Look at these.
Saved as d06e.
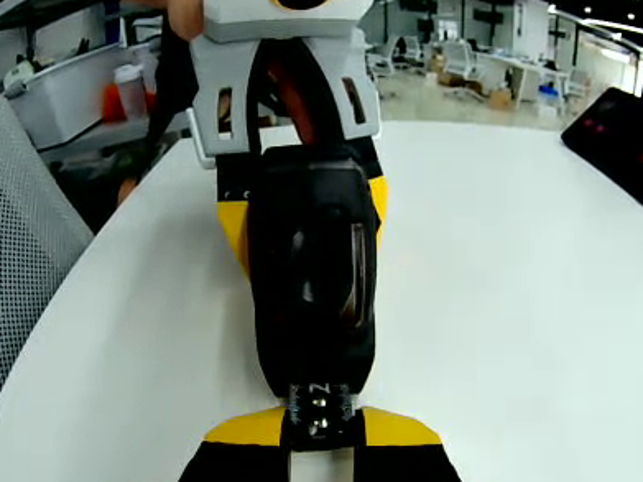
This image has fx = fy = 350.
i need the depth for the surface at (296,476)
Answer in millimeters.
107

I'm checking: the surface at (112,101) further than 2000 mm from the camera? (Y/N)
N.

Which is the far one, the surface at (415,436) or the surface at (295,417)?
surface at (295,417)

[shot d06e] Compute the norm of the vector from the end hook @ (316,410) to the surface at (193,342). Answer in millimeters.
77

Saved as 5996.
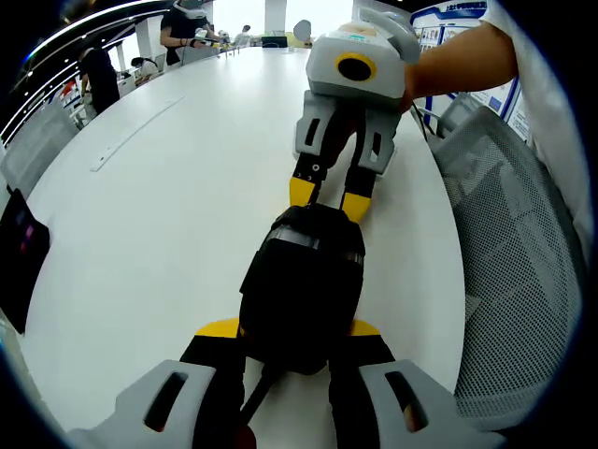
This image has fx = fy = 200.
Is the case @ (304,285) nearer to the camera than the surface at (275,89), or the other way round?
case @ (304,285)

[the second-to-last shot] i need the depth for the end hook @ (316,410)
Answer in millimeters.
118

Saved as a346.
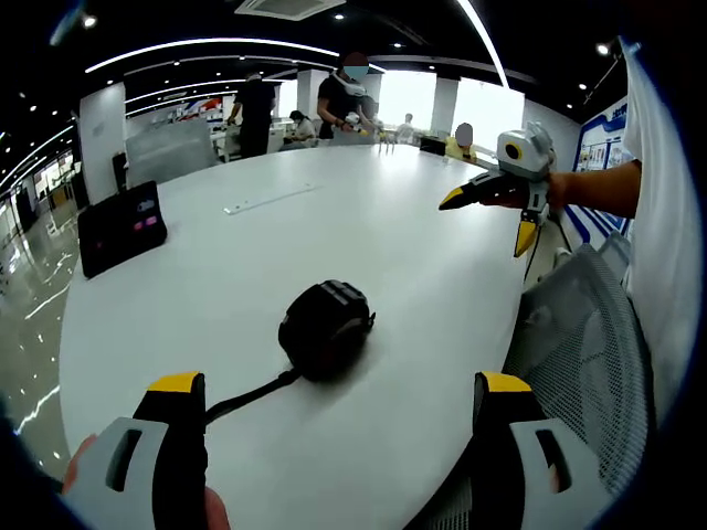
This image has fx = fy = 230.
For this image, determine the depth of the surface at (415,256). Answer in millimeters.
411

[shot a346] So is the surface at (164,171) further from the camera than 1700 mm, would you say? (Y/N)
N.

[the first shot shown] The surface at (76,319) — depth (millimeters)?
173

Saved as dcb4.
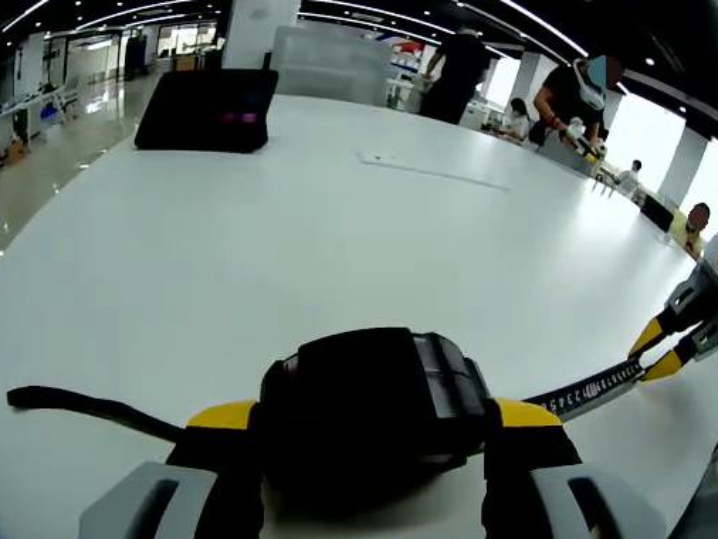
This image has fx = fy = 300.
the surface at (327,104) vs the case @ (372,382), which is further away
surface at (327,104)

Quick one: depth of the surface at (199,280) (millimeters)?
210

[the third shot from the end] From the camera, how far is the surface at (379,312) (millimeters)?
145

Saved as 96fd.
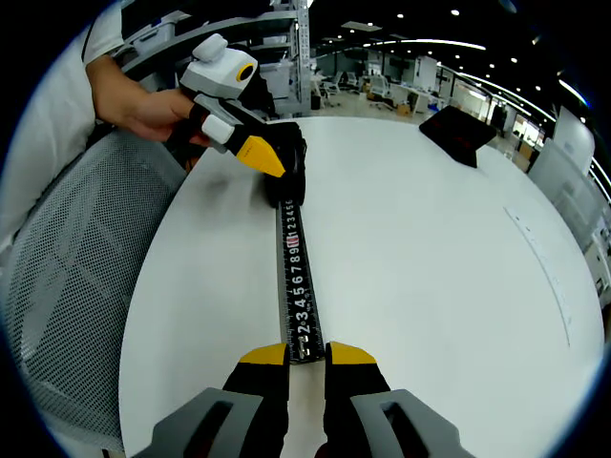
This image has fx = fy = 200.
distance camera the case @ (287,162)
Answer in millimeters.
200

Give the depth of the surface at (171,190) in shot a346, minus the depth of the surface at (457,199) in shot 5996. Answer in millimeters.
416

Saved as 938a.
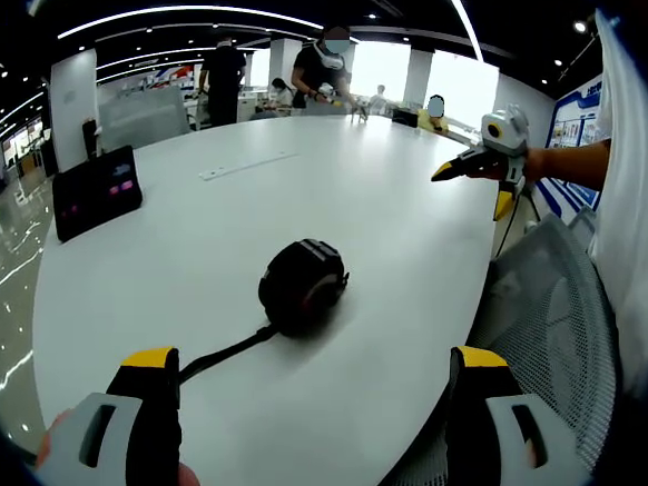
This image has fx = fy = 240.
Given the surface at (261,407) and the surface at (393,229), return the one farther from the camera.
surface at (393,229)

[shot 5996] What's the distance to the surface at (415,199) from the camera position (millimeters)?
217

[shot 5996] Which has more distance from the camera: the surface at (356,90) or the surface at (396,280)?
surface at (396,280)

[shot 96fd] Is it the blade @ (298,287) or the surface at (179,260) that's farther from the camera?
surface at (179,260)

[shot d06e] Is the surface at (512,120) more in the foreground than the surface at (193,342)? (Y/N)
N.

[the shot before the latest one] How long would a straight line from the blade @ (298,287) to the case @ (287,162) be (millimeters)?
129

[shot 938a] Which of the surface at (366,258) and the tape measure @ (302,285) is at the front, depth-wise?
tape measure @ (302,285)

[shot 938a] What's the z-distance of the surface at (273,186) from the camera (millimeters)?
501

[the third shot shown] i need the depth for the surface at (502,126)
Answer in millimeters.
3737

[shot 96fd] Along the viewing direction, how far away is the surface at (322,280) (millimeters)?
167

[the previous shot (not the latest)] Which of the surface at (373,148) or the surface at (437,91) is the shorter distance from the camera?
surface at (373,148)

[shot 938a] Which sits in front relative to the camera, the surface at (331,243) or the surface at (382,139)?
surface at (331,243)

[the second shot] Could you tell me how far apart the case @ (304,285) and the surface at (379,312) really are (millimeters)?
118

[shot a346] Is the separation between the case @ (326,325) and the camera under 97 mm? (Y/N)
N.

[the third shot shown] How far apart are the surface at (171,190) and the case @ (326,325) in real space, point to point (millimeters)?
867

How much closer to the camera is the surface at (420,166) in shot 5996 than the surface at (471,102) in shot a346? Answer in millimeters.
3622

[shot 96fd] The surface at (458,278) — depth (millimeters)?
160

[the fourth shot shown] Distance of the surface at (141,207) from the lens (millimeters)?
265

